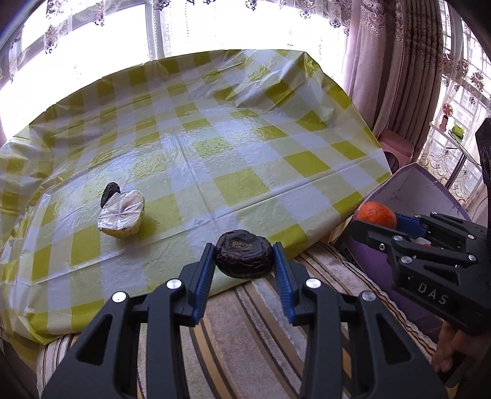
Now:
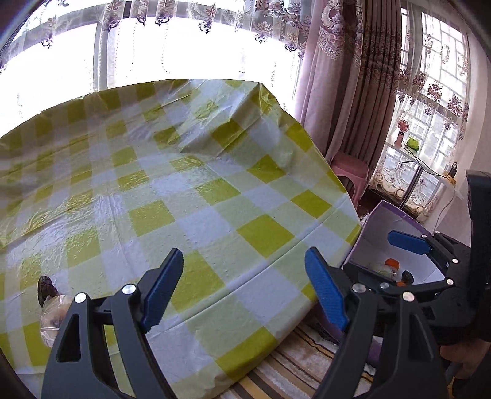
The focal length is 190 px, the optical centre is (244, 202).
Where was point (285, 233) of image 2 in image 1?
[323, 165]
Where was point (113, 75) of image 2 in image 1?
[169, 47]
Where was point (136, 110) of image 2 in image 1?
[195, 74]
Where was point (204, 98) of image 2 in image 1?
[257, 64]
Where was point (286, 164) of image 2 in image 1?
[328, 118]
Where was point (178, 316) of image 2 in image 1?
[228, 208]
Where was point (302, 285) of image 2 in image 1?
[333, 201]
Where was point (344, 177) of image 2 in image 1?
[390, 154]
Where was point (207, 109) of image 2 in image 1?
[260, 73]
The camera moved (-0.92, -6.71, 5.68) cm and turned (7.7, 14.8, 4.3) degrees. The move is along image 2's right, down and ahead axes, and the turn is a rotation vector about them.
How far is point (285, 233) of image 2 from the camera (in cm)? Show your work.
In image 1: (323, 165)
Lens distortion: too large to triangulate
Depth ≈ 24.6 cm
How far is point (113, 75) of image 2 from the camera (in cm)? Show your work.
In image 1: (169, 47)
Lens distortion: too large to triangulate
Depth ≈ 39.4 cm
